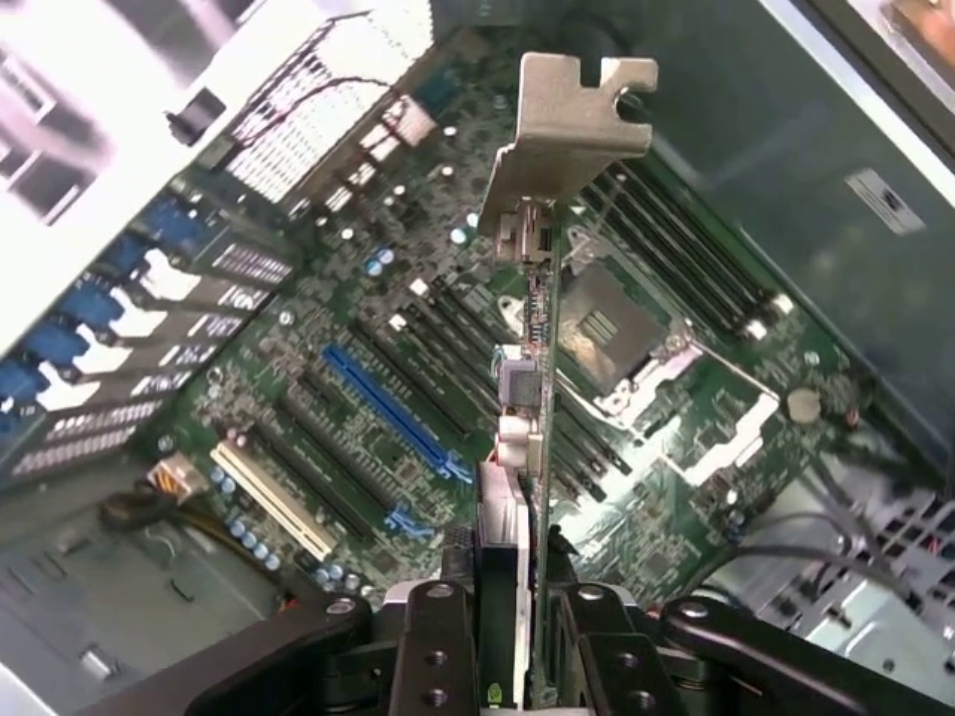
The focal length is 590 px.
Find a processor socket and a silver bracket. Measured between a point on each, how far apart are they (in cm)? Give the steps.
Processor socket: at (618, 321), depth ≈ 33.0 cm
Silver bracket: at (575, 106), depth ≈ 9.7 cm
Gap across the image ≈ 6.6 cm
Depth gap = 33.0 − 9.7 = 23.3 cm
Distance = √(gap across the image² + depth gap²) = √(6.6² + 23.3²) = 24.2 cm
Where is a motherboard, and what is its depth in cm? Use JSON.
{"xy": [373, 299], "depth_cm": 33.1}
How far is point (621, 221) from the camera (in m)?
0.326
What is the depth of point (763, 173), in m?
0.270
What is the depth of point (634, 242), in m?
0.327
